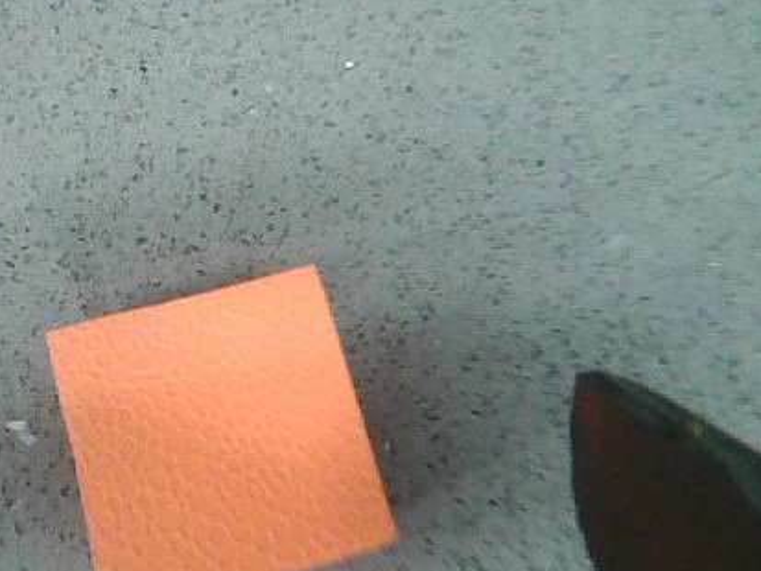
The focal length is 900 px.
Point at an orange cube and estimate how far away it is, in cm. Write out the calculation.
Position in the image: (227, 468)
Opposite edges: (80, 480), (358, 408)
Span in pixels = √((358 - 80)² + (480 - 408)²) = 287 px
Physical span ≈ 5.8 cm
Depth = focal length × physical span / span in pixels = 900 × 5.8 / 287 = 18.2 cm
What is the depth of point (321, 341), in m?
0.19
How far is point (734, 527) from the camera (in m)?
0.07
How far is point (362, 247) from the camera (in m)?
0.27
